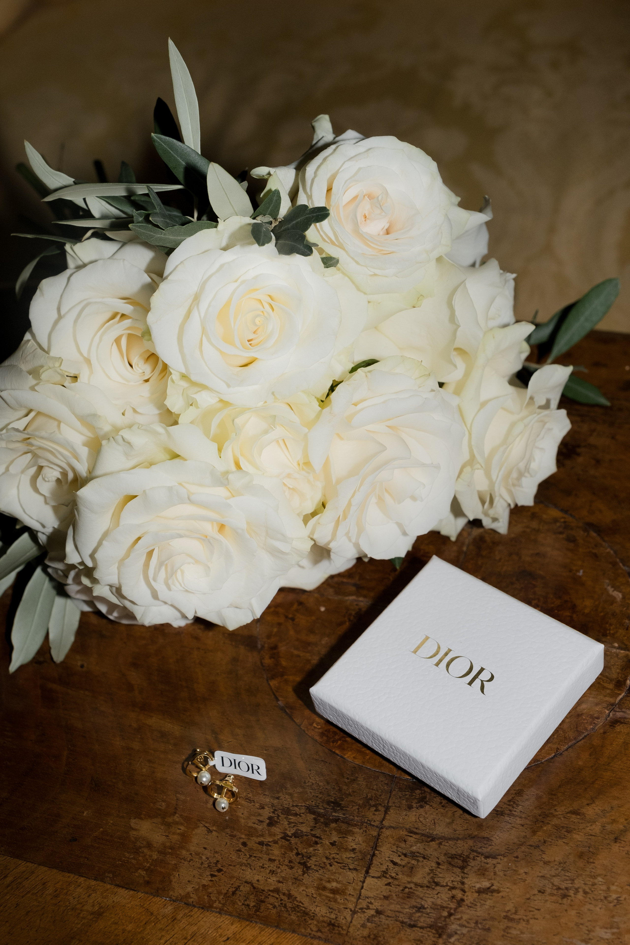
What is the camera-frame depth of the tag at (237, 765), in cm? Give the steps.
Edge pixels: (214, 760), (266, 770)
Actual size across the view: about 2.4 cm
Size in pixels = sqrt((266 - 214)^2 + (770 - 760)^2) = 53 px
Focal length: about 1260 px
Depth = focal length * actual size / size in pixels = 1260 * 2.4 / 53 = 57.1 cm
